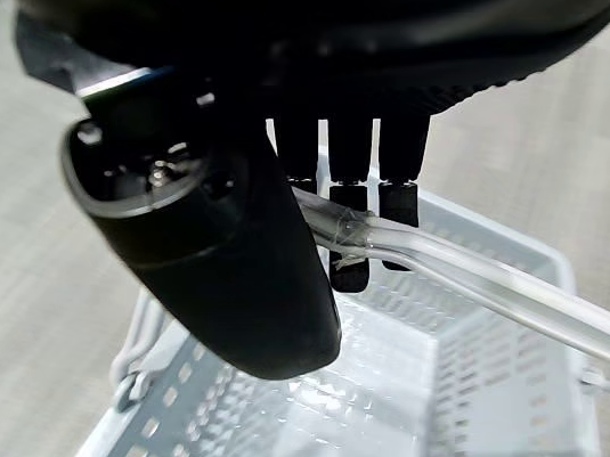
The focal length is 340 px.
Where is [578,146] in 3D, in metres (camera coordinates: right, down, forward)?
(0.685, -0.206, 0.818)

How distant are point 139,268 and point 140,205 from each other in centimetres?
1.4

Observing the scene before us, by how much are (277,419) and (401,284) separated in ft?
0.715

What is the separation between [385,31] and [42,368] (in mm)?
687

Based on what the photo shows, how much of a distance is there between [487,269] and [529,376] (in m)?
0.256

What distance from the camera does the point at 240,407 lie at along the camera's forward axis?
0.397 meters

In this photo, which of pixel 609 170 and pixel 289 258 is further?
pixel 609 170

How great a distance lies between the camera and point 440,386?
407mm

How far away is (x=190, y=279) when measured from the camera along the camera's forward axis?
65 millimetres

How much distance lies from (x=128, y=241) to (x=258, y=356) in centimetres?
4.3

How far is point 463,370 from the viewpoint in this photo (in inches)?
15.12

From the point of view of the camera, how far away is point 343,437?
1.315ft

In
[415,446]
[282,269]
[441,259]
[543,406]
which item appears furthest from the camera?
[415,446]

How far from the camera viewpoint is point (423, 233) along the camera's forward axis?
11.2cm

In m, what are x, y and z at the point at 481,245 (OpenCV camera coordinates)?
(0.174, 0.016, 0.329)

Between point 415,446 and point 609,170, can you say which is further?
point 609,170

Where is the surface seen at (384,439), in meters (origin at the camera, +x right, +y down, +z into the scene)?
(0.093, 0.245, 0.399)

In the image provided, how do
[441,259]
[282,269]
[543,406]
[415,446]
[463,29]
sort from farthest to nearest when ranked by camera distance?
[415,446] → [543,406] → [441,259] → [282,269] → [463,29]

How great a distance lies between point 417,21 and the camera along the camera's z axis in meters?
0.046

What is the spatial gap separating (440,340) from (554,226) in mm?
498

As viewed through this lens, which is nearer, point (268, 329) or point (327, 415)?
point (268, 329)

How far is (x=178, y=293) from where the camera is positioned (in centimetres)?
6.7

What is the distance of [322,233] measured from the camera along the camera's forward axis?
0.347ft
